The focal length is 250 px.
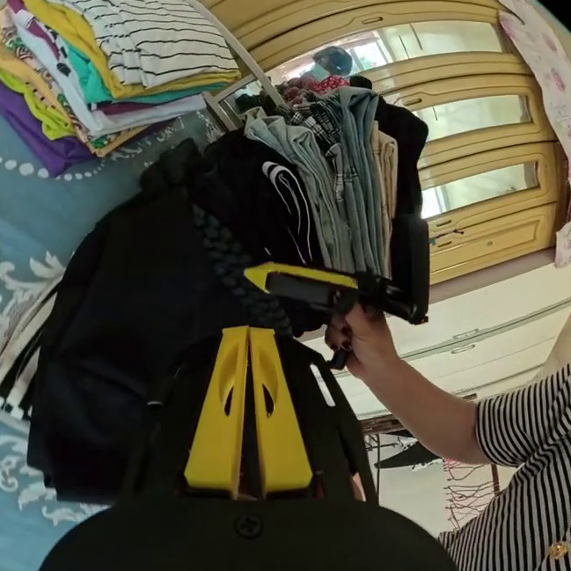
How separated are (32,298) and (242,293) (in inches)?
11.19

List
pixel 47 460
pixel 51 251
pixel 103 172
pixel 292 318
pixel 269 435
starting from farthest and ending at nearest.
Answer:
pixel 292 318
pixel 103 172
pixel 51 251
pixel 47 460
pixel 269 435

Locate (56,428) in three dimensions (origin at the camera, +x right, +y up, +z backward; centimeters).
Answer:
(-17.3, -10.0, -11.2)

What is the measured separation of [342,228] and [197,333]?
0.865 ft

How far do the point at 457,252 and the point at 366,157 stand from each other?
4.241 feet

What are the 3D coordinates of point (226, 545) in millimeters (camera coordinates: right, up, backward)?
(-10, -53, -31)

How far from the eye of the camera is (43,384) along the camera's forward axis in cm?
11.5

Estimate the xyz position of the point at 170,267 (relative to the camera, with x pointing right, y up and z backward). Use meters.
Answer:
(-0.129, 0.025, -0.263)

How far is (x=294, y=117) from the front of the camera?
11.93 inches

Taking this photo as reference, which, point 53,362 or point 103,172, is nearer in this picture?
point 53,362

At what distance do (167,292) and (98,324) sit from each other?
8.7 centimetres

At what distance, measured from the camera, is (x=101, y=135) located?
225 mm

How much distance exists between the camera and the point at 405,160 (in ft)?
1.073

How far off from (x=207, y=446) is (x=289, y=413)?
0.094 ft

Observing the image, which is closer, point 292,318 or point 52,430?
point 52,430

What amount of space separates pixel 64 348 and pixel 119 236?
0.435 feet

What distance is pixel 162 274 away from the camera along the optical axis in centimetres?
24.9

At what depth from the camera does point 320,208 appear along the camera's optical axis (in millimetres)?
368

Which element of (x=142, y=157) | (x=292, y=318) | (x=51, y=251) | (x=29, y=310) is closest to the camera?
(x=29, y=310)

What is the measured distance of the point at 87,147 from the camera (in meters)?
0.219

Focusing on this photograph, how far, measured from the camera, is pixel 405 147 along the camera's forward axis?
1.027ft

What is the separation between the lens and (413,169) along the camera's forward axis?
13.09 inches

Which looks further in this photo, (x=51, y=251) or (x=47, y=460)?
(x=51, y=251)
